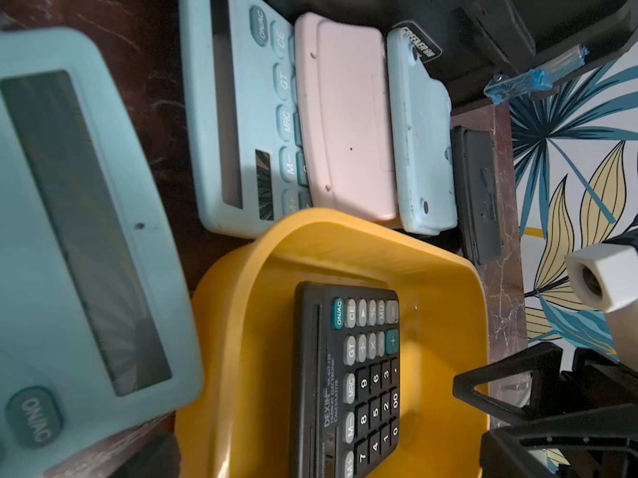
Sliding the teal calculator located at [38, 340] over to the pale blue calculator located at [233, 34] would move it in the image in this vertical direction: up.
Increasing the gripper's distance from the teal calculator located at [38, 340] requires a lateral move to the right.
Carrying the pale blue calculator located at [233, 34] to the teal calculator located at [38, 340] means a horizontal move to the left in the frame.
